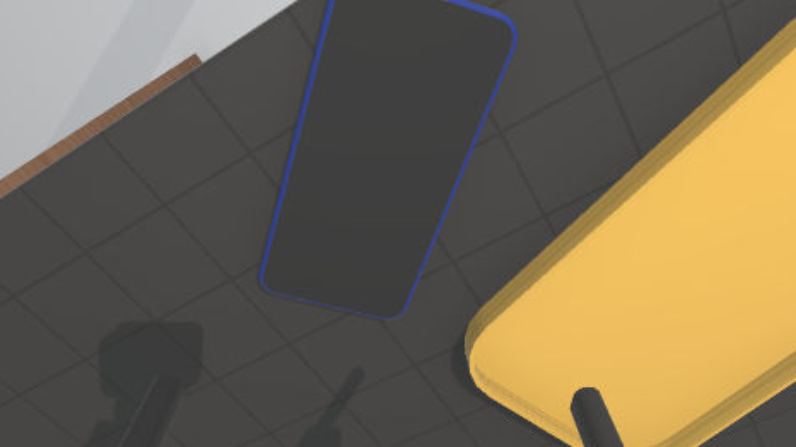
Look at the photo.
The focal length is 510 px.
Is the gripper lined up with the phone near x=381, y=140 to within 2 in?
yes
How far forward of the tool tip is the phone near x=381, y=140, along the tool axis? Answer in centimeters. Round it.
11 cm ahead.
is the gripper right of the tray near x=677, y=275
no
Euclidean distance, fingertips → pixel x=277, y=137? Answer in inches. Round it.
I'd put it at 5 in.
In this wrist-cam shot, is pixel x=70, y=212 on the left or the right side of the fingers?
Left!
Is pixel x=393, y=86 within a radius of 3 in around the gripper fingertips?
no
